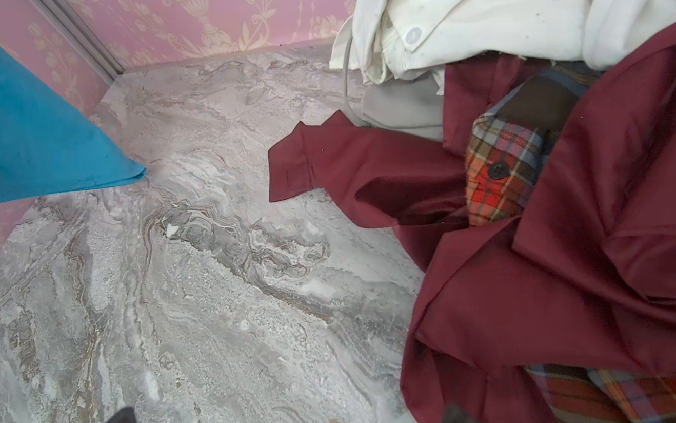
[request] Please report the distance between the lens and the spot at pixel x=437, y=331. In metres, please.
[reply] Its depth is about 0.236 m.
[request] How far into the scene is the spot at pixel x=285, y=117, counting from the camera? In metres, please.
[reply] It's about 0.467 m away.
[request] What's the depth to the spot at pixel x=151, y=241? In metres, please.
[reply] That's 0.423 m.
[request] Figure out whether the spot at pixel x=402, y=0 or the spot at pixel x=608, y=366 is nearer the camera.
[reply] That would be the spot at pixel x=608, y=366.
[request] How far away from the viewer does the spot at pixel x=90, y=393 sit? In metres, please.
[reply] About 0.335 m.
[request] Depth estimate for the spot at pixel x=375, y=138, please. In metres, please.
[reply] I'd say 0.315 m.
